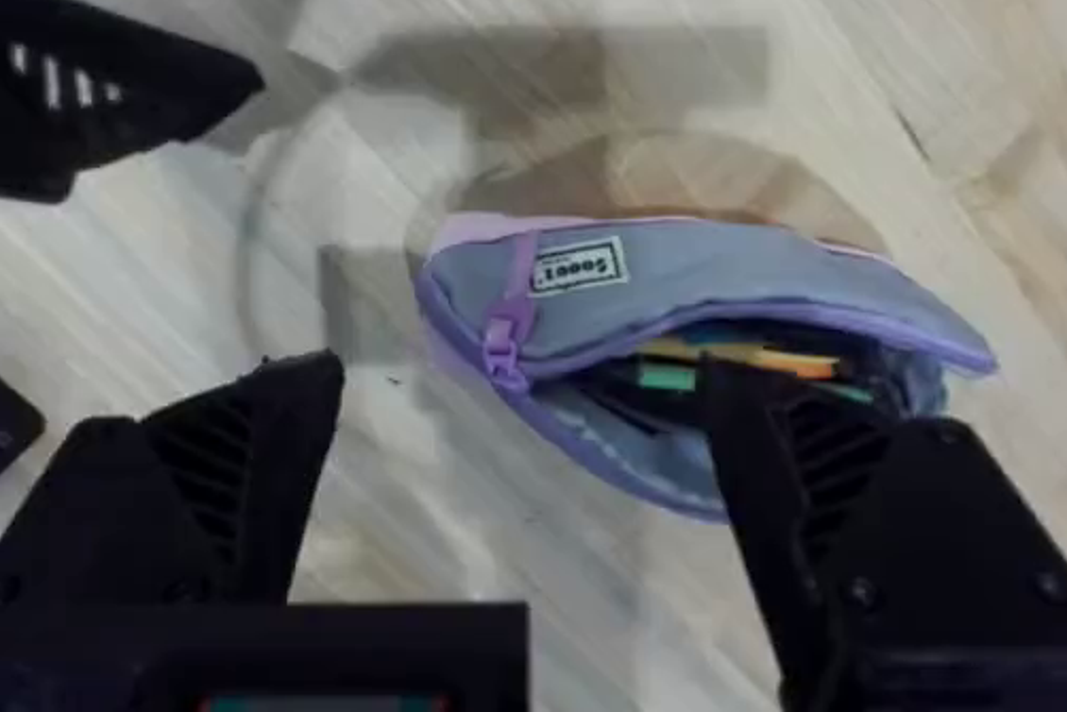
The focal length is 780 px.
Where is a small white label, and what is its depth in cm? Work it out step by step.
Location: (585, 264)
Edges: (533, 274), (623, 259)
Apparent size = √((623 - 533)² + (274 - 259)²) = 91 px
True size ≈ 3.5 cm
Distance = focal length × true size / apparent size = 780 × 3.5 / 91 = 30.0 cm
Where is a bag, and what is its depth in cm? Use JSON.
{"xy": [557, 296], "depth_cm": 28.6}
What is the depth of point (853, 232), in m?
0.353
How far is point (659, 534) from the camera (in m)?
0.395
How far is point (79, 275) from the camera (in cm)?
34.1
